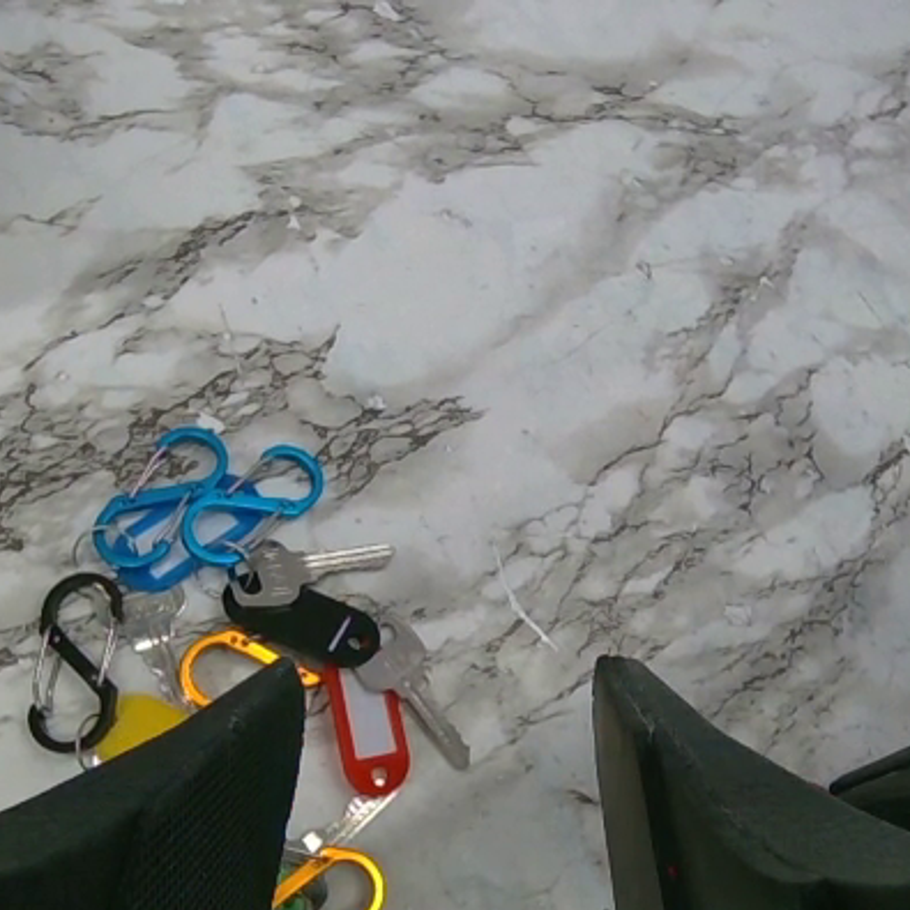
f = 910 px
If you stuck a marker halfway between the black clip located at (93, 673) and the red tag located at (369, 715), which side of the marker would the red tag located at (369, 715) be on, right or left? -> right
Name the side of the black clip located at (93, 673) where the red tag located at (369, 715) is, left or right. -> right
